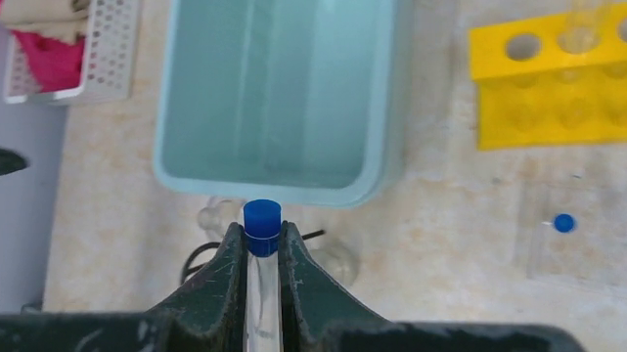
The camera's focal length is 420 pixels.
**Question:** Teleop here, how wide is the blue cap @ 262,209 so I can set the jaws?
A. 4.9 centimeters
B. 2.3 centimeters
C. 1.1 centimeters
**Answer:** C. 1.1 centimeters

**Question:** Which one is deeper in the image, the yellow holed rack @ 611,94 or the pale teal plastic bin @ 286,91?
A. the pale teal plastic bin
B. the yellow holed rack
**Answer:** A. the pale teal plastic bin

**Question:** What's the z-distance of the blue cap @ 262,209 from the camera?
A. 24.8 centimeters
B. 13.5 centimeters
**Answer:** B. 13.5 centimeters

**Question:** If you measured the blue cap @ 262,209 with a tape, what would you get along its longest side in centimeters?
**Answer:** 1.8 centimeters

